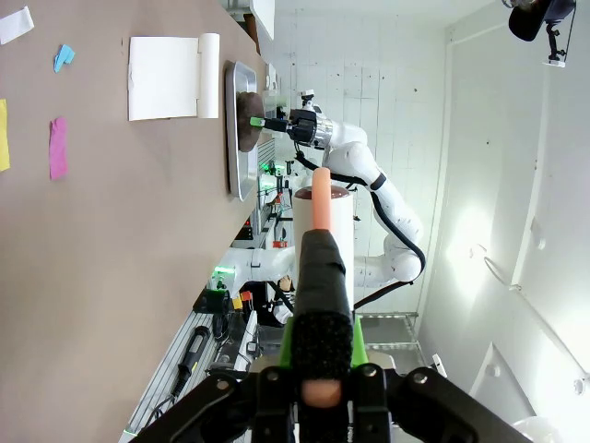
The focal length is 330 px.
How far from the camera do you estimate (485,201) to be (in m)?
2.766

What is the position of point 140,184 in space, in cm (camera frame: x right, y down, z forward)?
(-19.4, -5.3, 38.8)

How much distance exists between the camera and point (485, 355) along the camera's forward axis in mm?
2570

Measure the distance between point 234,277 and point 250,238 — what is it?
1.217 metres

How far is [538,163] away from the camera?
1895mm

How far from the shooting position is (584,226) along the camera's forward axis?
4.779ft

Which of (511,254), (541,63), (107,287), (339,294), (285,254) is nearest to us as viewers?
(339,294)

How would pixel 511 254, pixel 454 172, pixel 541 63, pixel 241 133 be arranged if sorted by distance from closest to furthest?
1. pixel 241 133
2. pixel 541 63
3. pixel 511 254
4. pixel 454 172

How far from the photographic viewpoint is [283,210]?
285.5 cm

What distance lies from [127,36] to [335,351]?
39.1 centimetres

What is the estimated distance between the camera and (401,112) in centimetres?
365.9

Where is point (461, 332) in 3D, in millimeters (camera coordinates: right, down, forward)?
(1764, 1122, 3131)

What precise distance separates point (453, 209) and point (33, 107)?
3928 millimetres

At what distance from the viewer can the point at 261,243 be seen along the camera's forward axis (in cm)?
246.8

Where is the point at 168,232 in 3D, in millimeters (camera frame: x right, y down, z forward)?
(-190, 8, 478)

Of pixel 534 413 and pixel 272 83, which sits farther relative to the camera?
pixel 272 83

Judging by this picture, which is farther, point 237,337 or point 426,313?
point 426,313

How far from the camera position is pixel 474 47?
104.71 inches

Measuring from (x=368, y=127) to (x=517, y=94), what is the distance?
1.913 m

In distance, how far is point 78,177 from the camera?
265 mm

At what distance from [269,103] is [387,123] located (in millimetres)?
1909

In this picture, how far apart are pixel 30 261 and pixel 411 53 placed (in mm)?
4082

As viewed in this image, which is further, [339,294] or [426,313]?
[426,313]
